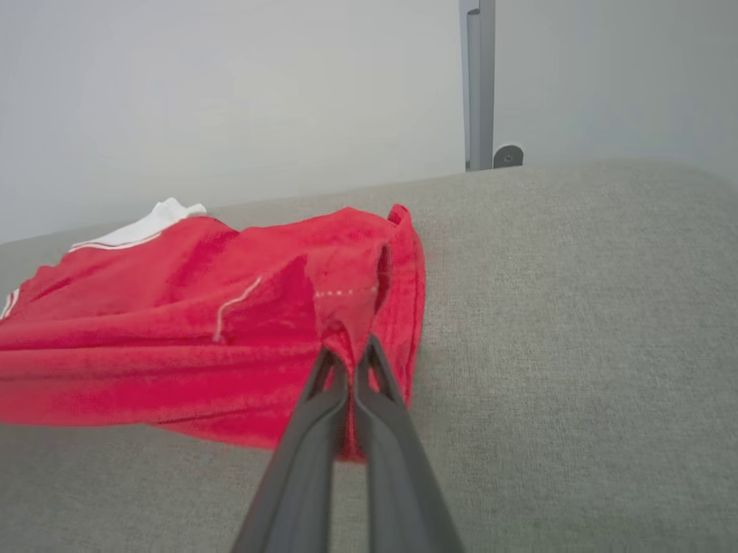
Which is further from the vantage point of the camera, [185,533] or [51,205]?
[51,205]

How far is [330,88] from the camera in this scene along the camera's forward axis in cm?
52.6

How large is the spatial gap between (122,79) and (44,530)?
1.906 feet

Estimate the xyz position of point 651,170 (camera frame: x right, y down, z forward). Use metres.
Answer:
(0.265, -0.100, 0.364)

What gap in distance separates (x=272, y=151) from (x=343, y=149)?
11.6cm

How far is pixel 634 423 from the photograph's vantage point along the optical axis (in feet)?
0.65

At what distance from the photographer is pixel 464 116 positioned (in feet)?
1.81

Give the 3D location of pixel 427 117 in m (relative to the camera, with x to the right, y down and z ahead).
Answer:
(0.083, -0.227, 0.545)

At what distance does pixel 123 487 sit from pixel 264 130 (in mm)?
505

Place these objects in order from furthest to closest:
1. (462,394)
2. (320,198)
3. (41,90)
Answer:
(41,90), (320,198), (462,394)

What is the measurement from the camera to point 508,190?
0.37 meters

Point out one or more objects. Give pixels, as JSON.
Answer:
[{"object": "red hem", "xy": [347, 307]}]

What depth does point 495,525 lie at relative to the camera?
0.18 metres

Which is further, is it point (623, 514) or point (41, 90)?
point (41, 90)

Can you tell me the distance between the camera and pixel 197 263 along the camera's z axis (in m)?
0.34

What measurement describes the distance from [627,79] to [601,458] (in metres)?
0.59

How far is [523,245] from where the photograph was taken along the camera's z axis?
0.30 meters

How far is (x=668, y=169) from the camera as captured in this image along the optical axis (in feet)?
1.19
